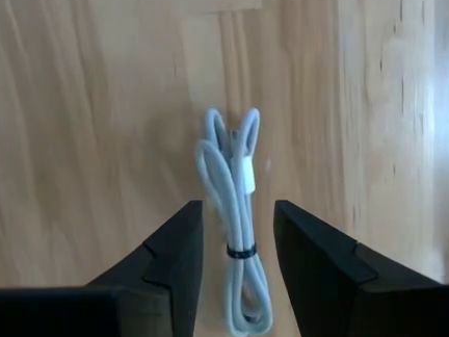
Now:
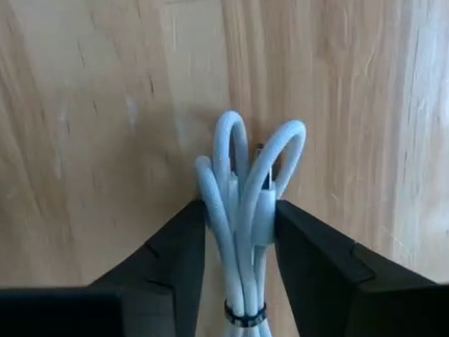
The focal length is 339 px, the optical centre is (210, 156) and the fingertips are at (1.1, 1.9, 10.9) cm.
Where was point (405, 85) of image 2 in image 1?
[340, 72]
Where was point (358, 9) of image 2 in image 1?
[304, 22]
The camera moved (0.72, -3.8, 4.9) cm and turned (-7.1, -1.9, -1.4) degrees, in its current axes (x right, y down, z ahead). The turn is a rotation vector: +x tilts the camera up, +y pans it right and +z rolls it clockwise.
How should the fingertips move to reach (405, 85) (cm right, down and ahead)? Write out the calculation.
Match in image 1: (340, 72)
Lens distortion: small
Corrected for the turn = (340, 72) rotated by (7.1, 1.9, 1.4) degrees = (361, 28)
Parallax in y = 28 - 85 = -57 px
Pixels from centre = 28 - 156 = -128 px
Depth = (focal length × move down - pixels from centre × move ahead) / parallax = (339 × (-3.8) - (-128) × 4.9) / (-57) = (-1288.2 - (-627.2)) / (-57) = -661 / (-57) = 11.6 cm
Right of the camera = (x - centre x) × depth / focal length = (405 - 210) × 11.6 / 339 = 6.7 cm
Down from the camera = (y - centre y) × depth / focal length = (85 - 156) × 11.6 / 339 = -2.4 cm
From the fingertips = (right, down, depth) - fingertips = (6.7, -2.4, 11.6) - (1.1, 1.9, 10.9) = (5.6, -4.3, 0.7) cm
Between the fingers? no
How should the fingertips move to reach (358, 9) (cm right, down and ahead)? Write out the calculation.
Match in image 1: (304, 22)
Lens distortion: small
Corrected for the turn = (304, 22) rotated by (7.1, 1.9, 1.4) degrees = (326, -28)
Parallax in y = -28 - 9 = -37 px
Pixels from centre = -28 - 156 = -184 px
Depth = (focal length × move down - pixels from centre × move ahead) / parallax = (339 × (-3.8) - (-184) × 4.9) / (-37) = (-1288.2 - (-901.6)) / (-37) = -386.6 / (-37) = 10.4 cm
Right of the camera = (x - centre x) × depth / focal length = (358 - 210) × 10.4 / 339 = 4.5 cm
Down from the camera = (y - centre y) × depth / focal length = (9 - 156) × 10.4 / 339 = -4.5 cm
From the fingertips = (right, down, depth) - fingertips = (4.5, -4.5, 10.4) - (1.1, 1.9, 10.9) = (3.4, -6.4, -0.5) cm
Between the fingers? no
